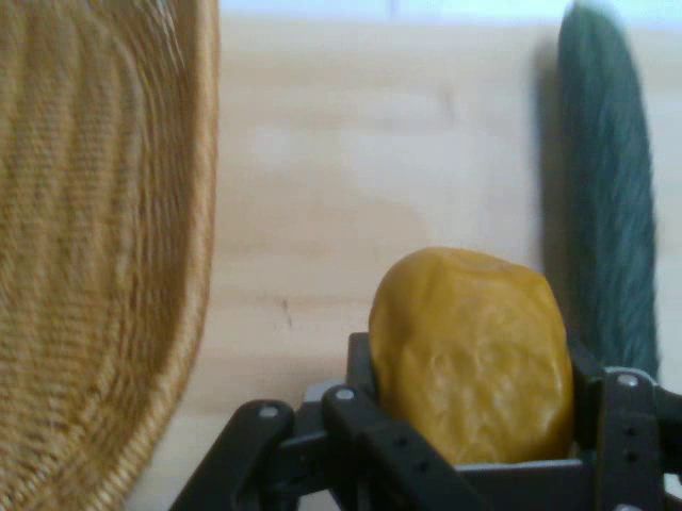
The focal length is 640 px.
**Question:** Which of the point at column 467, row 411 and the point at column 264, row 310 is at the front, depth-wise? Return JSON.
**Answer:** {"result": "point at column 467, row 411"}

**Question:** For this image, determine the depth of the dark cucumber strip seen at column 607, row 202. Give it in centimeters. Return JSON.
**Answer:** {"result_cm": 28.4}

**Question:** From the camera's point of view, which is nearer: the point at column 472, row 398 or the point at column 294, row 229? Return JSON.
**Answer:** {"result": "point at column 472, row 398"}

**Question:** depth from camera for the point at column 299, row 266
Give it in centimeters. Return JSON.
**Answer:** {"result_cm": 29.2}

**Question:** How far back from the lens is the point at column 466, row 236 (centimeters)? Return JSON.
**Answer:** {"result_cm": 30.2}

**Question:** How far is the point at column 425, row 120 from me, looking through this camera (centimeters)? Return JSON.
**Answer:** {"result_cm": 32.6}

